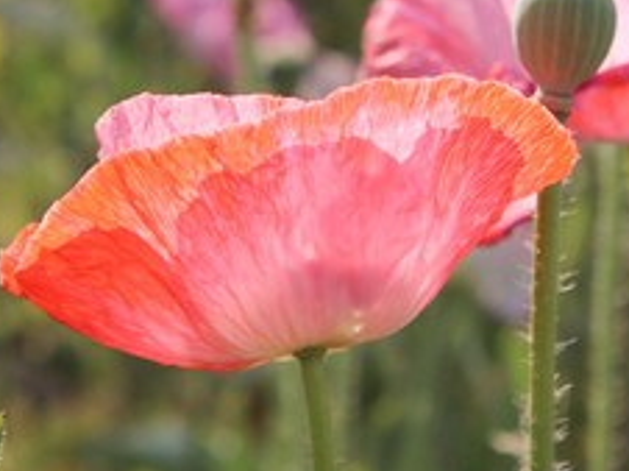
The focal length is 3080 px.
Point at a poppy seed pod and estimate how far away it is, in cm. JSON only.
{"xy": [563, 32], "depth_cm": 35.0}
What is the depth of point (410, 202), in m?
0.339
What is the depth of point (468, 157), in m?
0.335
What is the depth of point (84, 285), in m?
0.341
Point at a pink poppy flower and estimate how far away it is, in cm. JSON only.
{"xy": [282, 218], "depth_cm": 34.0}
